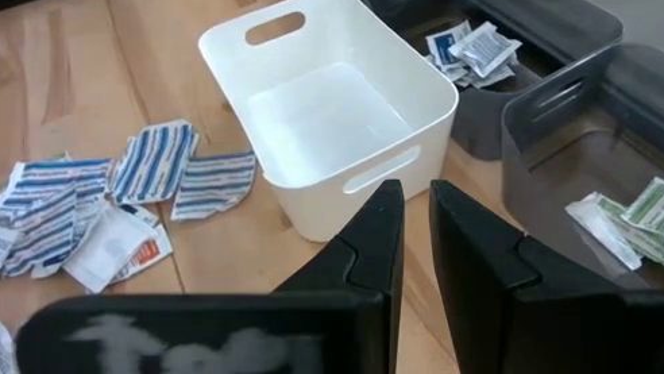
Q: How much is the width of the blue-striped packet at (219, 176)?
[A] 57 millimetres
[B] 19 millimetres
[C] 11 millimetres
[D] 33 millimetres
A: [A] 57 millimetres
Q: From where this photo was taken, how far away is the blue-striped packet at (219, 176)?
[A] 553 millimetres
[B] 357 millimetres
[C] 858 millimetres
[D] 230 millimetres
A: [B] 357 millimetres
